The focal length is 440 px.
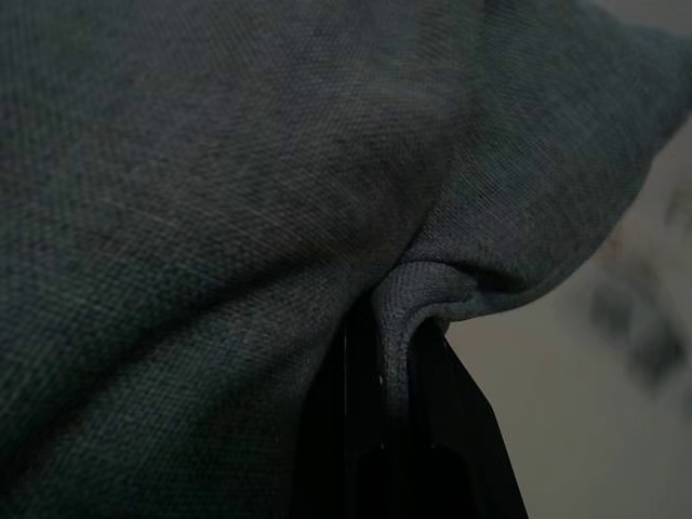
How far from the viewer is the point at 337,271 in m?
0.070

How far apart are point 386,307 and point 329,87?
0.038 m

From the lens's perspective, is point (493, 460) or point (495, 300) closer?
point (493, 460)

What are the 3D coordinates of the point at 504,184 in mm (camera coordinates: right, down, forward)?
(30, -13, 83)

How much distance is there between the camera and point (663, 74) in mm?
91

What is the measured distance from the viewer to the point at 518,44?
85 mm

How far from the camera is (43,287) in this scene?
53 mm

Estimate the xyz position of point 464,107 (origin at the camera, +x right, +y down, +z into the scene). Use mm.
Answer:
(21, -26, 79)

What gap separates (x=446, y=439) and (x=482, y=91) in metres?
0.062

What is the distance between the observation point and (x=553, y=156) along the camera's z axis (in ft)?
0.276

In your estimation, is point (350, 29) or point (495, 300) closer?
point (350, 29)

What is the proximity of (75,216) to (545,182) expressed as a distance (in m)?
0.078

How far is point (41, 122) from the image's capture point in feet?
0.183

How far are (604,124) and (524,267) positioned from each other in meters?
0.033

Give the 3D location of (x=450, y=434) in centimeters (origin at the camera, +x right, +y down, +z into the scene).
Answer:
(1.5, 2.6, 6.3)

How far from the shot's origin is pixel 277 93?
0.196 ft

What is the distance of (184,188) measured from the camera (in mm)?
56

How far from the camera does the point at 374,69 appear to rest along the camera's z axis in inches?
2.64

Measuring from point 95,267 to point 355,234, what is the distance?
0.117 feet
